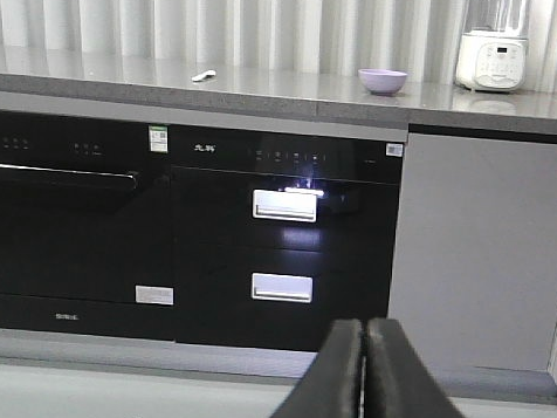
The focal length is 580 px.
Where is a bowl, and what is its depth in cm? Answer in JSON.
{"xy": [382, 82], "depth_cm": 153.4}
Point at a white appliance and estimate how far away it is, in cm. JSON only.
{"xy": [493, 47], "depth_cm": 176.1}
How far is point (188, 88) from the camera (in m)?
1.410
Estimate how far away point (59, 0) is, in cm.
197.7
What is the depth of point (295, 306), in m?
1.613
